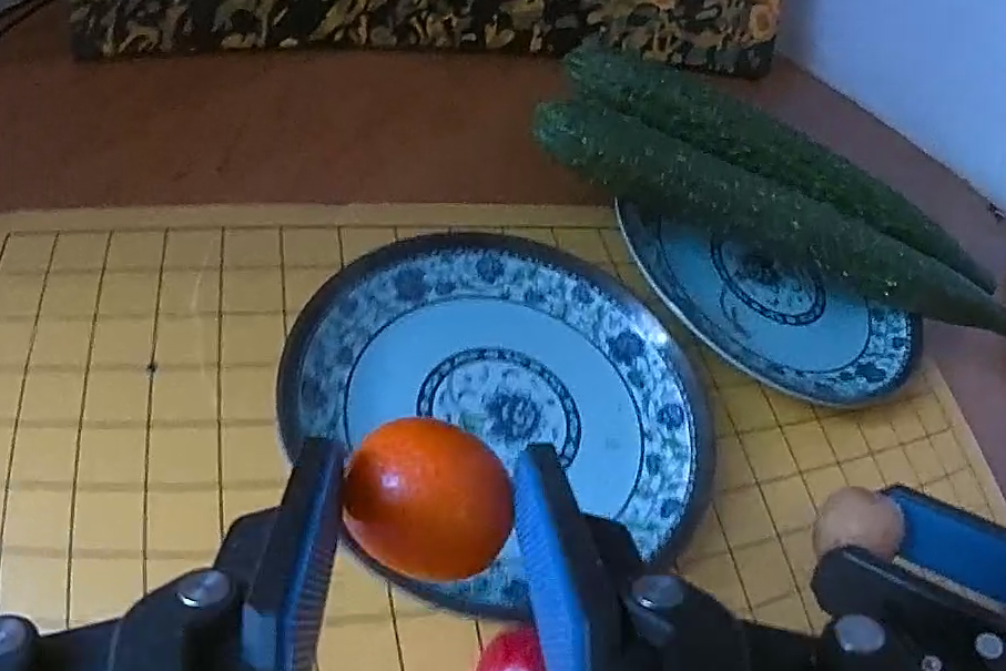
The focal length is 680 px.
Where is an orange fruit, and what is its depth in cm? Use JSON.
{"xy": [428, 496], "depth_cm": 11.8}
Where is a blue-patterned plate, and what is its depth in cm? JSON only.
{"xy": [496, 335], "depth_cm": 24.8}
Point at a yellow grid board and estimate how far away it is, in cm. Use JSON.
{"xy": [64, 476], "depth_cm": 18.6}
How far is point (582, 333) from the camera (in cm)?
25.4
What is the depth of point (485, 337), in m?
0.246
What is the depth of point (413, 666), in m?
0.168
